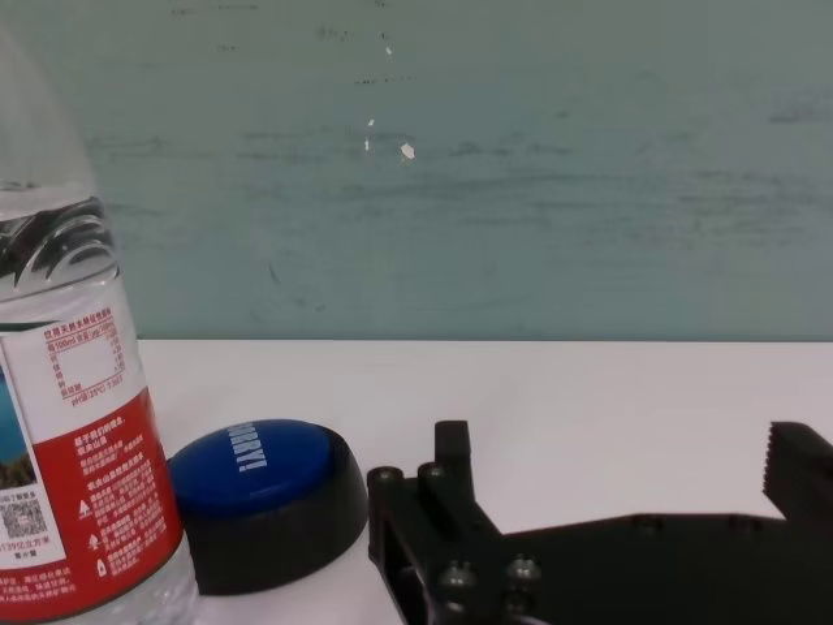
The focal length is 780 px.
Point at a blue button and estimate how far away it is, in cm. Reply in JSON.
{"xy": [260, 475], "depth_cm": 29.1}
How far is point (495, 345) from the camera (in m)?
0.50
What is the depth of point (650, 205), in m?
0.46
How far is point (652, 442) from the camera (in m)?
0.37
